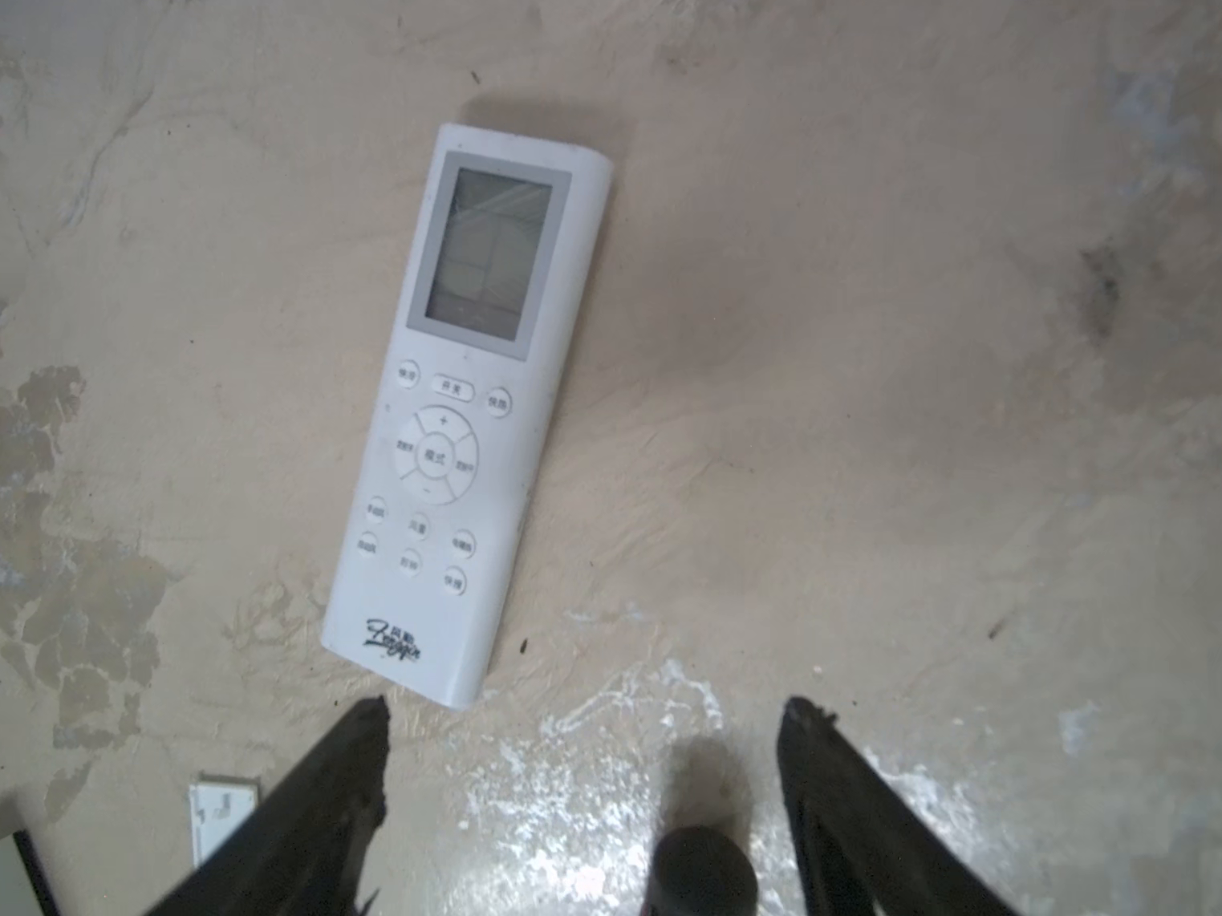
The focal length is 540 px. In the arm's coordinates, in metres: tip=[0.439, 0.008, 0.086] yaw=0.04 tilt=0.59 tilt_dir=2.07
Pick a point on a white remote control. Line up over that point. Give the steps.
White remote control: at (513, 192)
Where the gripper would land: (643, 623)
Error right in the picture ≈ -0.032 m
Error up in the picture ≈ 0.117 m
Picture right, in the arm's axes = (cos(yaw), sin(yaw)) = (cos(0.04), sin(0.04)) = (0.999, 0.040)
Picture up, in the arm's axes = (-sin(yaw), cos(yaw)) = (-0.040, 0.999)
Move = error right * picture right + error up * picture up = -0.032 * (0.999, 0.040) + 0.117 * (-0.040, 0.999) = (-0.037, 0.116) m
New position = tip + move = (0.439, 0.008) + (-0.037, 0.116) = (0.402, 0.124) m
Distance to move = sqrt((-0.037)^2 + 0.116^2) = 0.122 m
Lined up before moving (within 0.02 m)? 0.122 >= 0.02, so no
